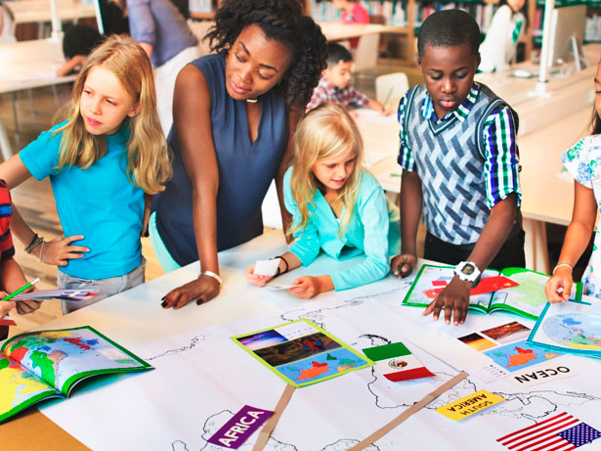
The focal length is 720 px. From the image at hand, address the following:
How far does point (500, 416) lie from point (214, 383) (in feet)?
1.70

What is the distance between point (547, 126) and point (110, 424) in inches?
115

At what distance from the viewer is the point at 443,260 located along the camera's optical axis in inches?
80.3

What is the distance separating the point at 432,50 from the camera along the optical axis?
5.45 ft

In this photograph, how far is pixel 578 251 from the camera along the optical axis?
68.9 inches

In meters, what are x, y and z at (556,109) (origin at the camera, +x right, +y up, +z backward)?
(1.29, 0.59, -3.66)

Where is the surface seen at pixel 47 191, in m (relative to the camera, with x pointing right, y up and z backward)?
(-1.68, 0.23, -4.77)

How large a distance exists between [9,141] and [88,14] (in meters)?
2.50

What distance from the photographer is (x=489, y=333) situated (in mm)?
1568

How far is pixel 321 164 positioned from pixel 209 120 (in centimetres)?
31

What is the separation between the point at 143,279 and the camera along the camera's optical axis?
77.8 inches

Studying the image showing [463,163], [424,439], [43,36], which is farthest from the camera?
[43,36]

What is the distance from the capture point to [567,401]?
4.31 feet

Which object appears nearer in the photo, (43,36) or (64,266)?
(64,266)

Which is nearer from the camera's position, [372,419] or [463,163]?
[372,419]

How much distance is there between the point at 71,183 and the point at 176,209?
33 cm

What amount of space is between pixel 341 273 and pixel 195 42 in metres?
3.52

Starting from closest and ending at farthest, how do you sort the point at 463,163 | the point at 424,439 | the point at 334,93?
1. the point at 424,439
2. the point at 463,163
3. the point at 334,93

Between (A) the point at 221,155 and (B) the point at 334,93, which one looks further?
(B) the point at 334,93

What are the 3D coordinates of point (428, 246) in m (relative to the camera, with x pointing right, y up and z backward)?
(0.37, -0.06, -2.08)

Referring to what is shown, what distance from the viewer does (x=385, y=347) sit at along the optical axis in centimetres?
149

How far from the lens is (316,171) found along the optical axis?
187 centimetres

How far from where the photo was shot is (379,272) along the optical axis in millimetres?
1822
